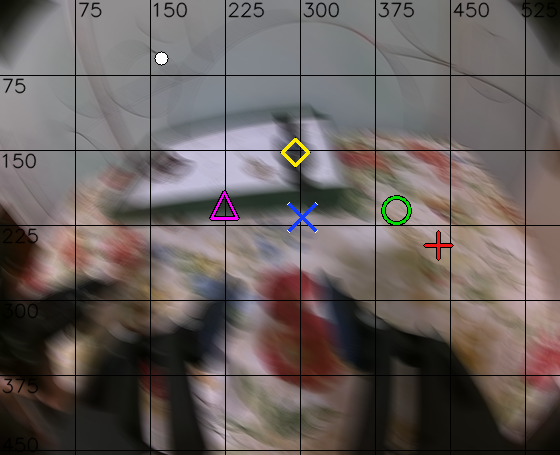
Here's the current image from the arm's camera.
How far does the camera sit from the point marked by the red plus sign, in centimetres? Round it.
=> 18 centimeters
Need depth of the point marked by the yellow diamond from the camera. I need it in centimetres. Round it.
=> 27 centimeters
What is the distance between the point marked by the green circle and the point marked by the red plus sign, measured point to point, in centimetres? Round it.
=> 6 centimeters
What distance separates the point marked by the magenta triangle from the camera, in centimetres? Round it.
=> 22 centimeters
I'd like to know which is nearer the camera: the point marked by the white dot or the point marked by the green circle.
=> the point marked by the green circle
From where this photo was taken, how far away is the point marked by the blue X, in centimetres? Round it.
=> 22 centimeters
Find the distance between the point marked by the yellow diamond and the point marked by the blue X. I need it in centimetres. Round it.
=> 10 centimeters
